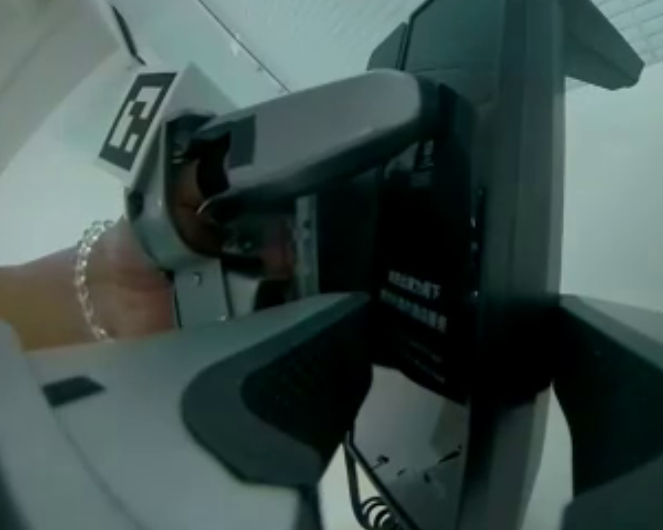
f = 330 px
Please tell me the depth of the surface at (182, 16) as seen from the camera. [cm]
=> 99.2 centimeters
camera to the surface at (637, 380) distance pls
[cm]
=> 5.9 centimeters
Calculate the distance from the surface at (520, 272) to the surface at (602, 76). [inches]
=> 4.2 inches
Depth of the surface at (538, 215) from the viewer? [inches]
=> 3.5 inches
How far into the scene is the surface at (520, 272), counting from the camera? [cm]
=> 9.3 centimeters
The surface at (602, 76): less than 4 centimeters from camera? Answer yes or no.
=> No
